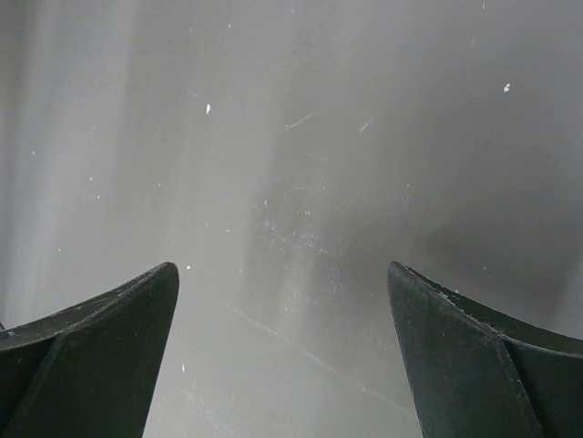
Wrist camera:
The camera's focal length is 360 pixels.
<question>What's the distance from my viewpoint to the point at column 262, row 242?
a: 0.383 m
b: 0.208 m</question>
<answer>b</answer>
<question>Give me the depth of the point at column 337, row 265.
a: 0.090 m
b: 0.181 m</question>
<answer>b</answer>
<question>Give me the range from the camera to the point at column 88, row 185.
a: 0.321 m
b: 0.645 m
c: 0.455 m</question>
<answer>a</answer>
